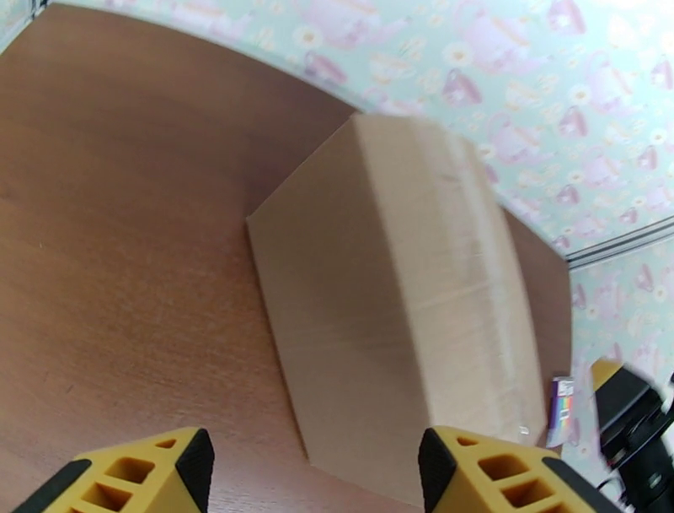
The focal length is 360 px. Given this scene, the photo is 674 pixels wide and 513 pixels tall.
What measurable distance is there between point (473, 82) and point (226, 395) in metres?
0.466

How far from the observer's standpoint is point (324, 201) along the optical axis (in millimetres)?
218

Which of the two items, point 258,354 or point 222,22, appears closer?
point 258,354

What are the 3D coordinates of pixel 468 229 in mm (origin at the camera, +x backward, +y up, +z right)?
(-208, 22, 93)

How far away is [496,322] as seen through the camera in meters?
0.205

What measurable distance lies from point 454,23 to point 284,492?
1.724 feet

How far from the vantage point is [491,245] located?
0.219m

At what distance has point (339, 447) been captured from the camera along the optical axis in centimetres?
24.3

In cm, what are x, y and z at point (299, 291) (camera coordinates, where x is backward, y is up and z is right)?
(-25.7, -1.8, -1.5)

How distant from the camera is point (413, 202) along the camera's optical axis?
0.191 metres

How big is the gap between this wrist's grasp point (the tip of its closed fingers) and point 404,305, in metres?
0.099

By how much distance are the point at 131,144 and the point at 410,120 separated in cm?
24.6

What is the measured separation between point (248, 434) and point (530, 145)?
550 millimetres

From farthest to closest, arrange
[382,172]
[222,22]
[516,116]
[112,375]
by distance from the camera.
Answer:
[516,116] > [222,22] > [112,375] > [382,172]

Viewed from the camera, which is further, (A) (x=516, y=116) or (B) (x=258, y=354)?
(A) (x=516, y=116)

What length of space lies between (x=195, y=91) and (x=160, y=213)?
5.74 inches

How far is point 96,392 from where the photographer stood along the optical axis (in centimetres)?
22.2

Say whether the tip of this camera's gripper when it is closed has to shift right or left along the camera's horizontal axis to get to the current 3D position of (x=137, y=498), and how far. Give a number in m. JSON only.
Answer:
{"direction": "left", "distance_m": 0.037}

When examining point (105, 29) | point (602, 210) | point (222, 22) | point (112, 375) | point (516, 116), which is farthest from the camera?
point (602, 210)

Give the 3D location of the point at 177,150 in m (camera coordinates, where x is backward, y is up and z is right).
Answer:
(-0.303, 0.108, -0.134)

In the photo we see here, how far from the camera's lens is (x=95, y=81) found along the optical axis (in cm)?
27.2

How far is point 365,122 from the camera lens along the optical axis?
0.611ft

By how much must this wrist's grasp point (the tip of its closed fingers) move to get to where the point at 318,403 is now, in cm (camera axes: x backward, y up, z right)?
(-16.9, -5.7, -0.4)

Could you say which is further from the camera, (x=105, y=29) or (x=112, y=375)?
(x=105, y=29)

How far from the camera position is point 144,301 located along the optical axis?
26.1cm

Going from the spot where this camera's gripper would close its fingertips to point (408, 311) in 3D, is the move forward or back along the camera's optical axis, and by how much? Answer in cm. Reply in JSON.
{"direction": "forward", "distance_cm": 8.5}

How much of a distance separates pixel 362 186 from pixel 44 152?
11.38 inches
